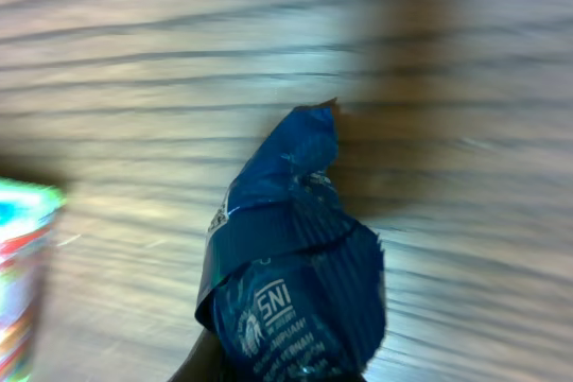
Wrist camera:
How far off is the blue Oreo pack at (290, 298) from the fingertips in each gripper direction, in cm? 0.4 centimetres to the right; 3.0 centimetres up; 2.7 centimetres back
